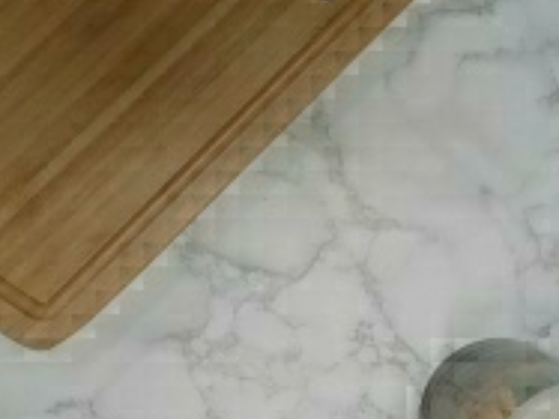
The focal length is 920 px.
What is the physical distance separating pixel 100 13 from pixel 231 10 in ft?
0.24

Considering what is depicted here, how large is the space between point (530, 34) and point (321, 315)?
20.5 centimetres

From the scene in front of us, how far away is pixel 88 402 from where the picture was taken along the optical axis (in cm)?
53.0

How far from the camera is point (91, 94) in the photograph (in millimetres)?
508

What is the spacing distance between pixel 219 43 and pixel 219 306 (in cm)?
15.0

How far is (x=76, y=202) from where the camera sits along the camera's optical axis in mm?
510

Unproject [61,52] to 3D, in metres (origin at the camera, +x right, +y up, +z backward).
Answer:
(-0.120, 0.087, -0.507)

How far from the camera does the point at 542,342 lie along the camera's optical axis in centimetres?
53.9

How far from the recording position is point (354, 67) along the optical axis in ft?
1.74

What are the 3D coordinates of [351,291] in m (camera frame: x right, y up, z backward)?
(0.041, -0.047, -0.533)

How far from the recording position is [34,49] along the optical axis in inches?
19.92

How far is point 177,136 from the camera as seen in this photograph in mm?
512

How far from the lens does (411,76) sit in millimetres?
533

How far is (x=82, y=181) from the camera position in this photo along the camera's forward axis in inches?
20.05

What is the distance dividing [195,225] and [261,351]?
8.1 centimetres

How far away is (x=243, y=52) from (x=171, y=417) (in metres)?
0.21

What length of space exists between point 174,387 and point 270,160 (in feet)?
0.46

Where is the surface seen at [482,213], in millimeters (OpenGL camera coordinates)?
(118, -3, -536)
